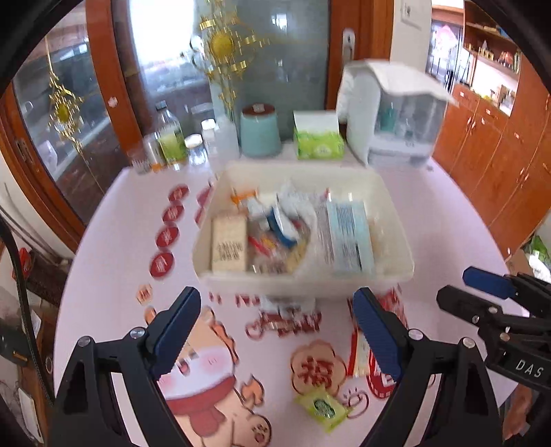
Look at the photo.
the teal canister at (260, 132)-the tan biscuit pack at (229, 242) closer to camera: the tan biscuit pack
depth reading for the white bin at (303, 285): 26 centimetres
the round table at (114, 248) depth from viewpoint: 39 centimetres
true distance the green tissue box at (319, 139) to the round table at (114, 248): 57 centimetres
point (365, 269) z-depth: 28 centimetres
the white dispenser at (396, 113) observed depth: 40 centimetres
depth to the green tissue box at (319, 139): 51 centimetres
point (234, 346) distance from viewpoint: 27 centimetres
